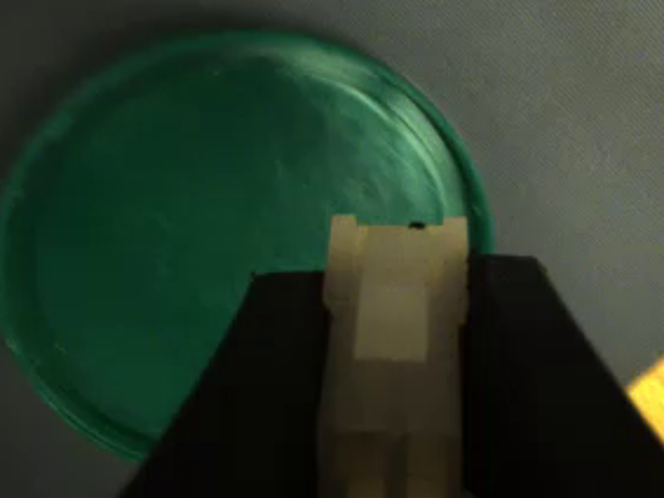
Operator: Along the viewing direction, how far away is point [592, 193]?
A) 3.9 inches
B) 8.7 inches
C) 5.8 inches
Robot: B
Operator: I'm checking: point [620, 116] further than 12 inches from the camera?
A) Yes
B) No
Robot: B
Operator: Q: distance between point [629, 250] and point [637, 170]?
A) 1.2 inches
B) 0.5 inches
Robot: B
